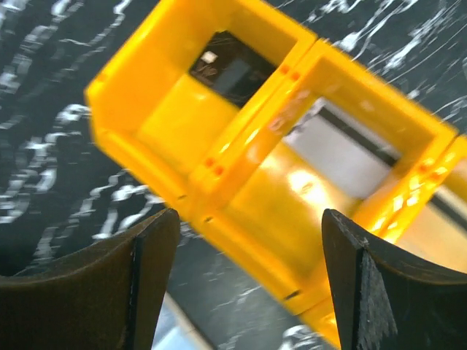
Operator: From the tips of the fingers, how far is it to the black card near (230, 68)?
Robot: approximately 20.9 cm
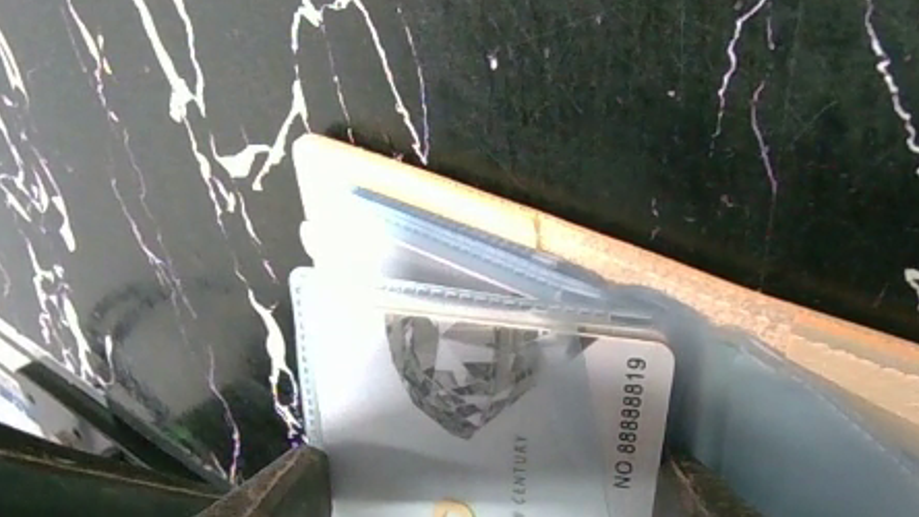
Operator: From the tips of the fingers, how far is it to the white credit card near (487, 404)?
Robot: approximately 1.6 cm
